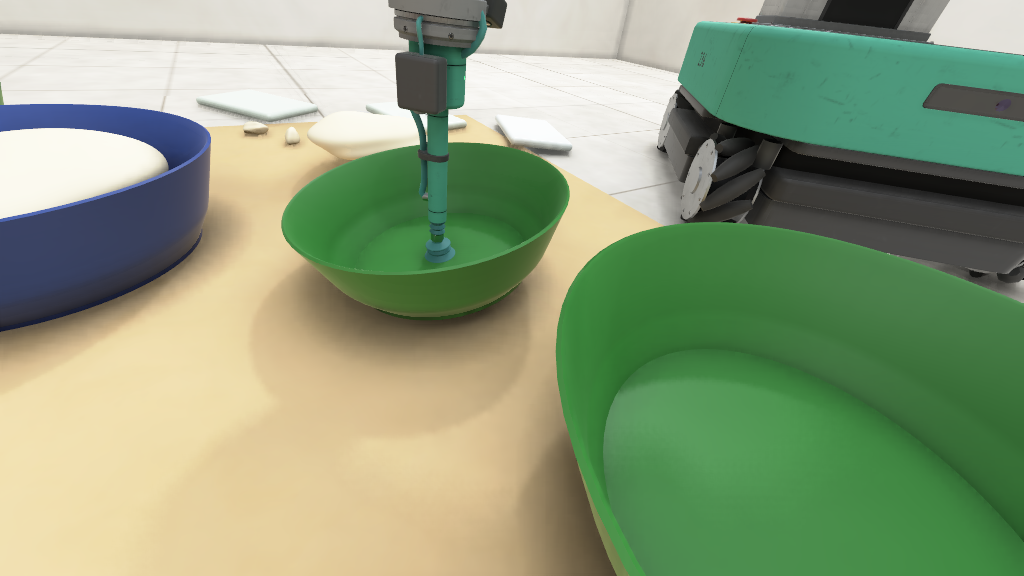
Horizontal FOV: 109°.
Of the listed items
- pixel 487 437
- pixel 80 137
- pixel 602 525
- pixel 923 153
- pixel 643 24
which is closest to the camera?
pixel 602 525

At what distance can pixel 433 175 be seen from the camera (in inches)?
13.34

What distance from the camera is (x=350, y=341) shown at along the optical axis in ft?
1.040

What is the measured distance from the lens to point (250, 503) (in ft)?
0.700

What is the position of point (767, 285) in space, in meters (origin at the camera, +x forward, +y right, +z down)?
(0.329, 0.226, -0.002)

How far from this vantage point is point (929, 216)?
458 millimetres

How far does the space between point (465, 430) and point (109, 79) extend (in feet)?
4.440

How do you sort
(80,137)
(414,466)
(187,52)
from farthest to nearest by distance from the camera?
(187,52) → (80,137) → (414,466)

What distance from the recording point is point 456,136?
2.646 feet

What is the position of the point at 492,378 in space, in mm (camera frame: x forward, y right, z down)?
(301, -16, 73)

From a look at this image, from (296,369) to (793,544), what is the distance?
35.0 cm

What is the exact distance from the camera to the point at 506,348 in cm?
32.8

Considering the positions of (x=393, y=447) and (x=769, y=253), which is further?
(x=769, y=253)

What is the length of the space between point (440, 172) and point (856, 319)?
14.87 inches

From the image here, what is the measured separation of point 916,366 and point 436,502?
37.5 centimetres

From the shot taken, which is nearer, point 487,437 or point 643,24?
point 487,437

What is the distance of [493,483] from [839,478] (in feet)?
0.772

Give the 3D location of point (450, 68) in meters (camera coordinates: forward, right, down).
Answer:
(0.280, -0.046, -0.165)

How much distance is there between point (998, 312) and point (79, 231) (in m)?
0.662

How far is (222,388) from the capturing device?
0.270 meters

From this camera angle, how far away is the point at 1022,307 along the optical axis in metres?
0.256

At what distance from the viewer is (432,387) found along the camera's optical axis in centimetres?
28.8

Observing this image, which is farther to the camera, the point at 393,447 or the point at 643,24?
the point at 643,24
